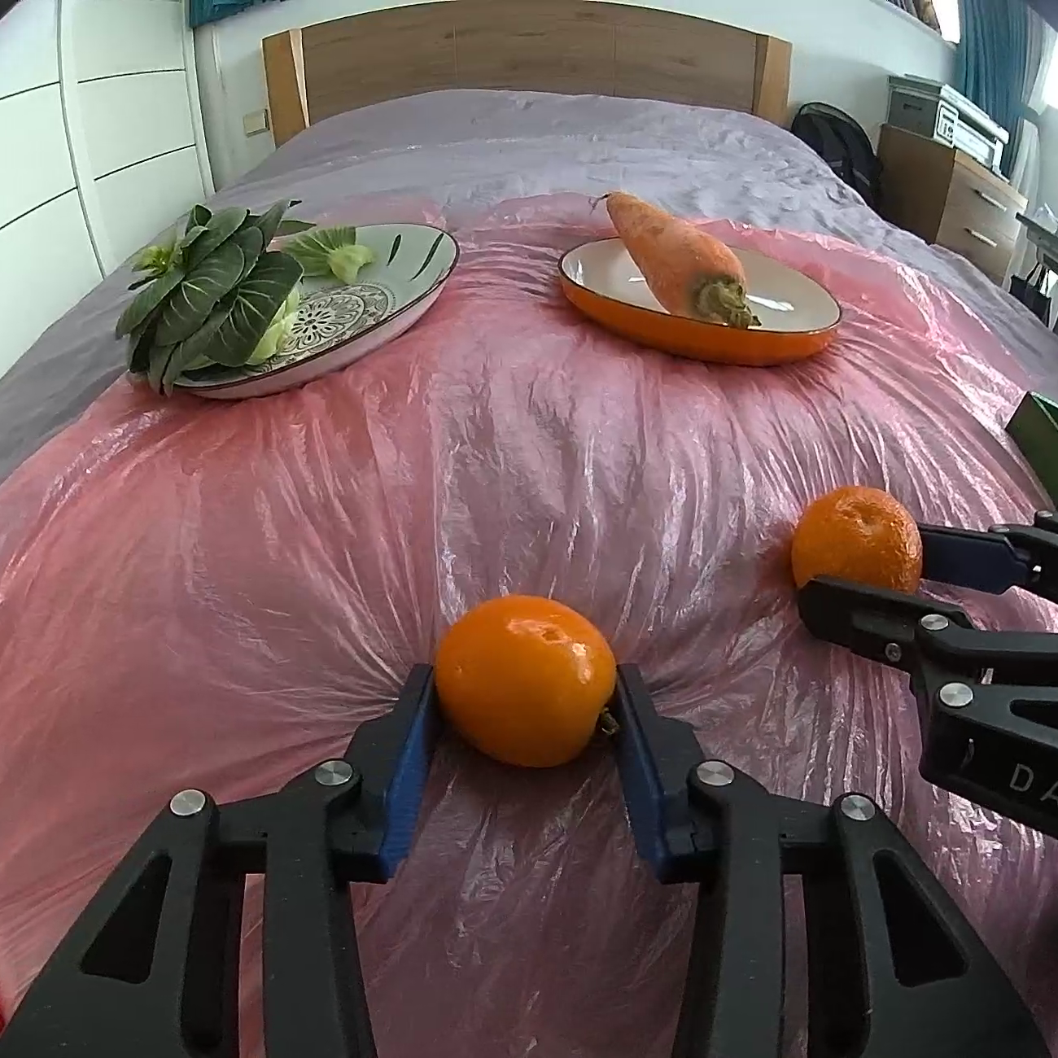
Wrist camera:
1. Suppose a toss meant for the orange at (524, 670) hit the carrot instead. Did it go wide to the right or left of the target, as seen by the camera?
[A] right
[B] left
[A]
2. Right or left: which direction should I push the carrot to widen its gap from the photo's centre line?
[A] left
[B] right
[B]
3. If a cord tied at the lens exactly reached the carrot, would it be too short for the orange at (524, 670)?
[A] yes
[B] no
[B]
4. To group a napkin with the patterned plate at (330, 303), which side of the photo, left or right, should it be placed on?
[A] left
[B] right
[A]
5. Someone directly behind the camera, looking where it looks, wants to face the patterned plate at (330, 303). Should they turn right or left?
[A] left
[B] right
[A]
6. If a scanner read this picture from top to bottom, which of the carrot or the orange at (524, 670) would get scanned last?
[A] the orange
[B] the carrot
[A]
